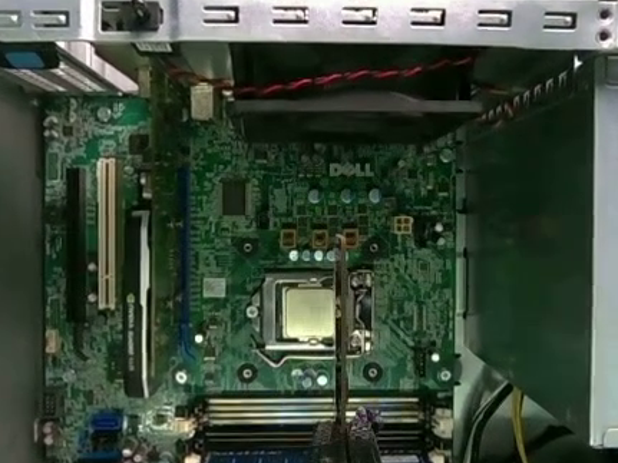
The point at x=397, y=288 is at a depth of 0.341m.
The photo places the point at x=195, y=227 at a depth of 0.337m.
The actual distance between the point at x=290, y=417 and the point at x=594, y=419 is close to 0.183m.
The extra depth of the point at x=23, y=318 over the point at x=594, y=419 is 0.109m.
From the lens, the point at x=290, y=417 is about 0.340m away.
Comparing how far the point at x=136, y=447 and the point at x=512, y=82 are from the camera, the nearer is the point at x=512, y=82.
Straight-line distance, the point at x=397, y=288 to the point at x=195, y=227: 0.126m.
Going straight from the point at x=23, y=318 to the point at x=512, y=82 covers 0.278m.
